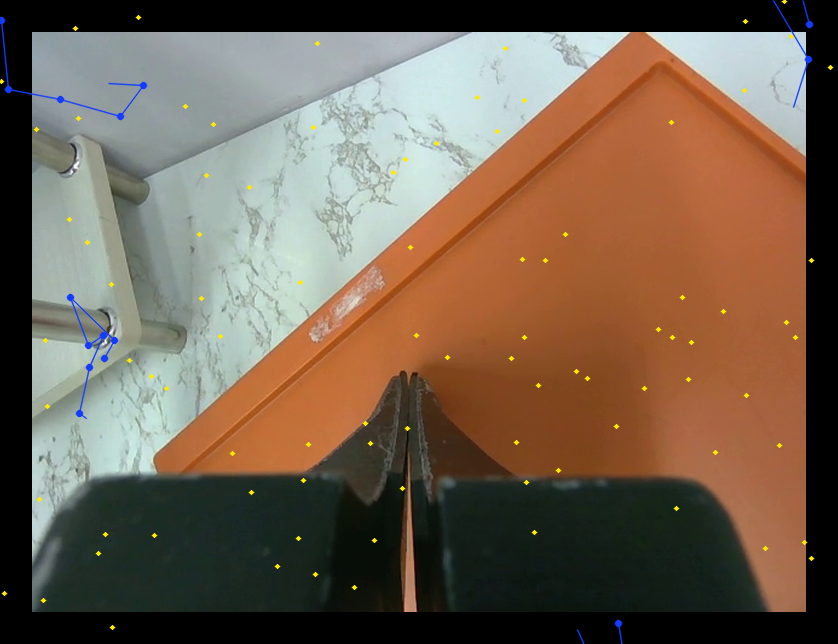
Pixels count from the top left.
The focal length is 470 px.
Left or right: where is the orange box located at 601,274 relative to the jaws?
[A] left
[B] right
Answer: B
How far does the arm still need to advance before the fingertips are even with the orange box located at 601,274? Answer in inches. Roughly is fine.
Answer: 1 in.
